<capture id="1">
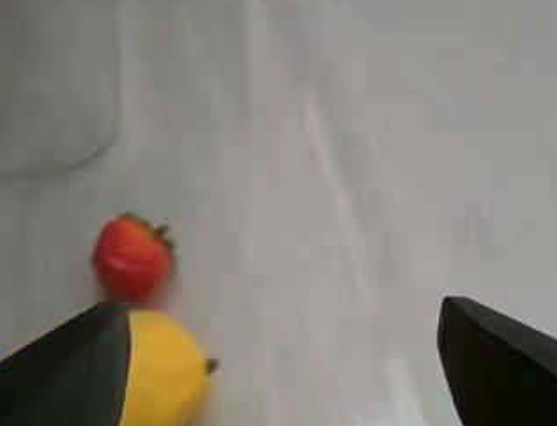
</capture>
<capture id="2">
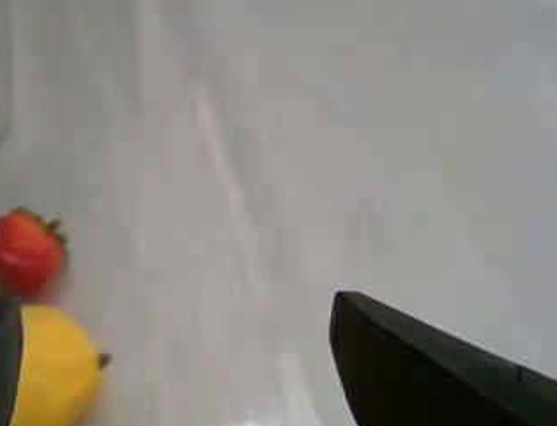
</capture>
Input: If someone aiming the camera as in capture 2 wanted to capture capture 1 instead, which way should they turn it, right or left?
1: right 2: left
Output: 2
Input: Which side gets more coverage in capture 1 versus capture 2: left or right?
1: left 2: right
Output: 1
